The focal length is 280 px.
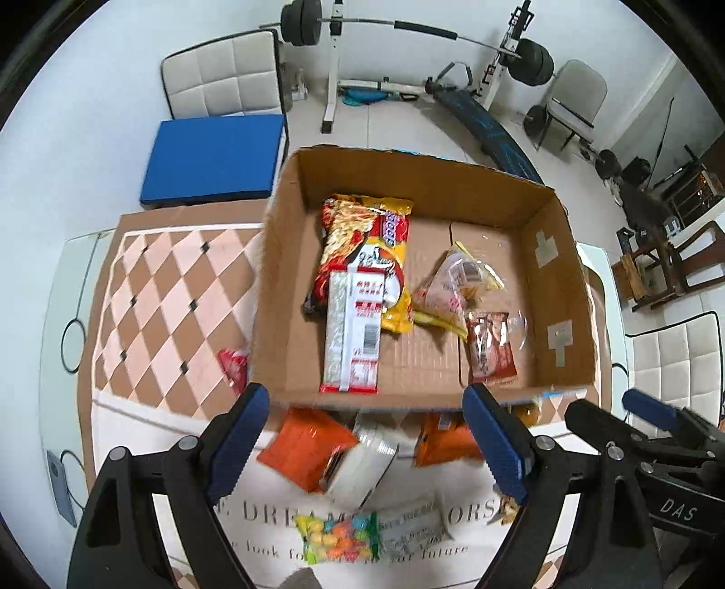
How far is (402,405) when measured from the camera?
0.657ft

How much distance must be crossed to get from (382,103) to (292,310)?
1865 millimetres

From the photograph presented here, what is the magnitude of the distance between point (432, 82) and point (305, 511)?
2.100m

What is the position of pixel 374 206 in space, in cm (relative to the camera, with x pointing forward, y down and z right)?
(32.5, -12.5, 1.0)

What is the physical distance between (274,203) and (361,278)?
115mm

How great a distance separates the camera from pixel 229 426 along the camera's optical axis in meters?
0.084

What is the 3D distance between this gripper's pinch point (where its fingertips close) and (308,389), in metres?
0.181

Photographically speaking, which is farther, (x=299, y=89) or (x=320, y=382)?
(x=299, y=89)

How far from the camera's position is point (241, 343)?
1.003 feet

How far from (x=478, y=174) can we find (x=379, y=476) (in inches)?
13.81

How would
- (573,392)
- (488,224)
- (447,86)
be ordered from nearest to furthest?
1. (573,392)
2. (488,224)
3. (447,86)

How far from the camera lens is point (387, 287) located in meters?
0.296

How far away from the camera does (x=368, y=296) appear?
28.5 centimetres

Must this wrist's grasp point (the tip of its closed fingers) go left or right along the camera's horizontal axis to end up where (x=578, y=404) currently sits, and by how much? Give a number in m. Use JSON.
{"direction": "right", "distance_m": 0.113}

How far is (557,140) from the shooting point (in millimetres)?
1665

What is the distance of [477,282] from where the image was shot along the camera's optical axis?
0.969 ft

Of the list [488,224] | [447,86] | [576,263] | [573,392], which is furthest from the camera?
[447,86]

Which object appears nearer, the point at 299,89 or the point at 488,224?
the point at 488,224

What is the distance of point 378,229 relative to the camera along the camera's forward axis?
309mm

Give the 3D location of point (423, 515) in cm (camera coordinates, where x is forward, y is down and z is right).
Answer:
(24.7, 23.3, 6.5)

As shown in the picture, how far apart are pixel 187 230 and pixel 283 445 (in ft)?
1.063

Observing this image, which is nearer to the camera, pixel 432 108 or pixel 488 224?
pixel 488 224

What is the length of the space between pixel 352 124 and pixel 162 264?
1.533 m

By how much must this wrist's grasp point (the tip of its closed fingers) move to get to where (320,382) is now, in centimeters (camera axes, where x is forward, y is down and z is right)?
(16.4, 4.4, -5.0)

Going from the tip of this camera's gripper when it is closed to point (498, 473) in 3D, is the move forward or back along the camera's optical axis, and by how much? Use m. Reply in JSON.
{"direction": "back", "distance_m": 0.052}

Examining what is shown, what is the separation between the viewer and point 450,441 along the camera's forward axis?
0.263m

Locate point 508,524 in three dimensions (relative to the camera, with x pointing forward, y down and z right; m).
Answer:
(0.259, 0.297, 0.196)
